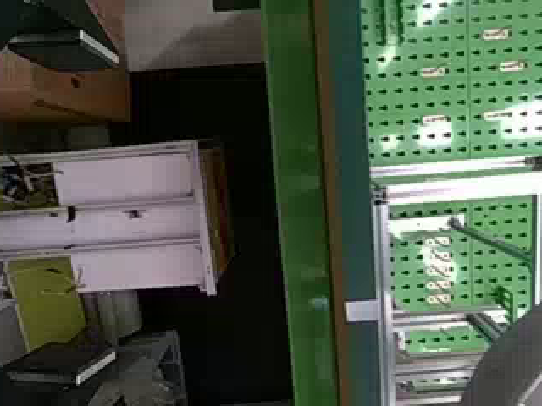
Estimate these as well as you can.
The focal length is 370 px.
[request] Does pixel <68, 264> or the wheel near <527, 356> sit farther from the camera?
[reply] pixel <68, 264>
[request] How far from the camera would you say pixel <334, 342> is, in inches?
[reply] about 18.4 inches
[request] Which has more distance from the camera: pixel <144, 110> or pixel <295, 171>?
[reply] pixel <144, 110>
[request] Where along the depth axis is pixel <151, 335>, counting from the camera, in inches?
[reply] about 48.6 inches
[request] Which is further off, pixel <188, 44> or pixel <481, 183>?
[reply] pixel <188, 44>
